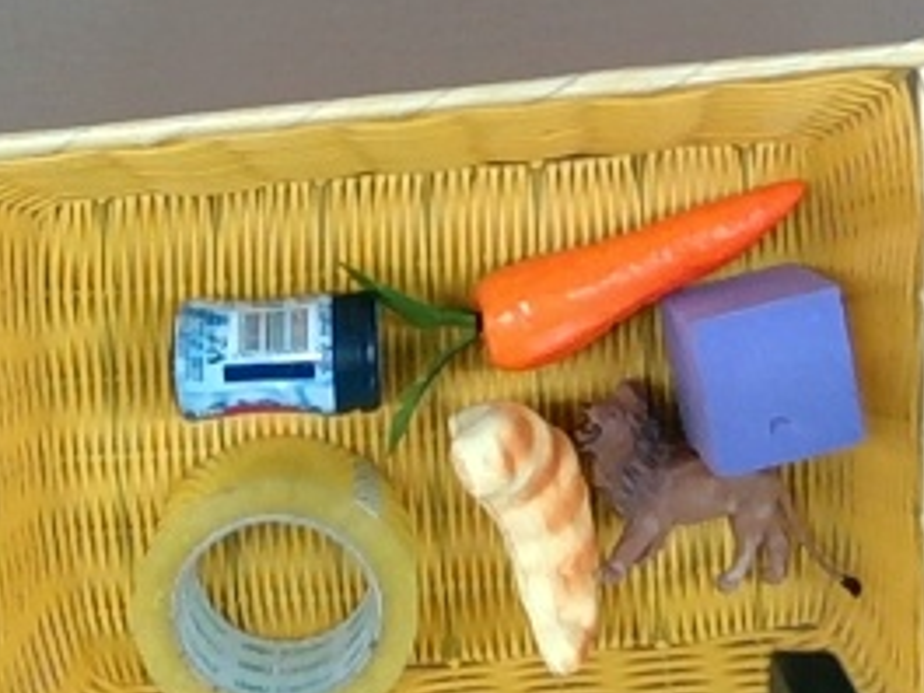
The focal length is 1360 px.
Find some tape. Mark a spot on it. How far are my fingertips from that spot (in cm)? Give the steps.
Where the fingertips would meet: at (381, 680), depth ≈ 16.4 cm
Tape: at (257, 687), depth ≈ 54.3 cm
Forward = object depth − fingertip depth = 54.3 − 16.4 = 37.9 cm
Right of the fingertips ≈ -7.5 cm
Down from the fingertips ≈ 14.1 cm
Straight-line distance = √(forward² + right² + down²) = √(37.9² + (-7.5)² + 14.1²) = 41.1 cm
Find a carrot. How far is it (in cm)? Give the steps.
Pixel: (544, 306)
Edge pixels: (480, 330), (762, 236)
Span in the image = √((762 − 480)² + (330 − 236)²) = 297 px
Physical span ≈ 11.7 cm
Distance from the camera = focal length × physical span / span in the image = 1360 × 11.7 / 297 = 53.6 cm
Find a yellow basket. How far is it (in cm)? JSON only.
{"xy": [47, 253], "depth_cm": 54.4}
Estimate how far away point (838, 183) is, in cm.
52.7
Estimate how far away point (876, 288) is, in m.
0.52
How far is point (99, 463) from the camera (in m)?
0.56
